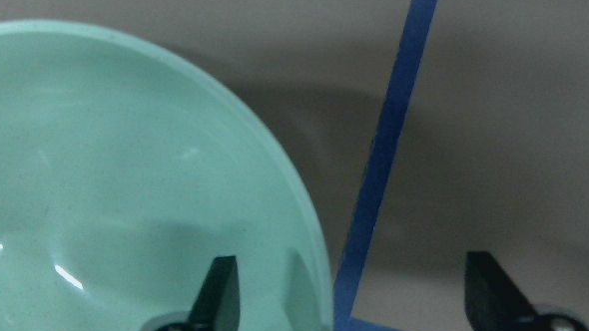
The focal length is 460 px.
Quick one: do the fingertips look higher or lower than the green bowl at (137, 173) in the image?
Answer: lower
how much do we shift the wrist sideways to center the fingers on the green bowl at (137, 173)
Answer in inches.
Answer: 3.2 to the left
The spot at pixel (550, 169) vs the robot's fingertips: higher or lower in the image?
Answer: higher
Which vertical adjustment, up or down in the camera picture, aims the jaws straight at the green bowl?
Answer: up
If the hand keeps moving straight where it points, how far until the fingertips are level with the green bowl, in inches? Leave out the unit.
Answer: 0.8
